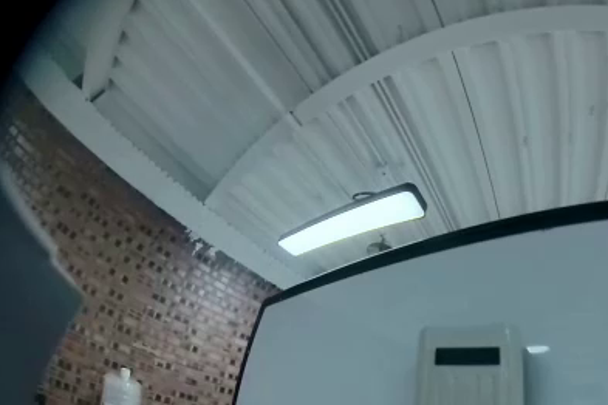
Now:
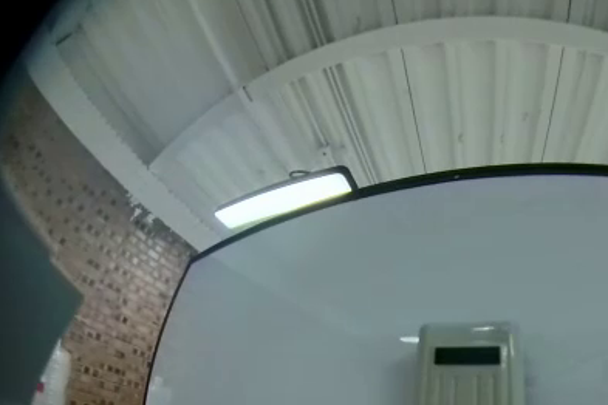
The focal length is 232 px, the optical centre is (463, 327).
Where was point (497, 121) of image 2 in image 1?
[563, 119]
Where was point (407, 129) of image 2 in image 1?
[468, 138]
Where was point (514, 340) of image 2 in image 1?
moved
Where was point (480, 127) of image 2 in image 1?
[545, 127]
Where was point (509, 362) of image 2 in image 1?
moved
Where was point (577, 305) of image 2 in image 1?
out of view
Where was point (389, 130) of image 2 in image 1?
[449, 142]
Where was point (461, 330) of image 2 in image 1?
moved
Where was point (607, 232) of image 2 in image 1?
out of view
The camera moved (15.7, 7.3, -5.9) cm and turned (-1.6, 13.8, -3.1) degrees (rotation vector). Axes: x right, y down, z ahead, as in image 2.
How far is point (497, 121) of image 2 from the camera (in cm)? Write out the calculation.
Match in image 1: (563, 119)
Lens distortion: too large to triangulate
Estimated depth ~ 104.6 cm
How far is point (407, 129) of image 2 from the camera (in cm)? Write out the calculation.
Match in image 1: (468, 138)
Lens distortion: too large to triangulate
Estimated depth ~ 110.6 cm
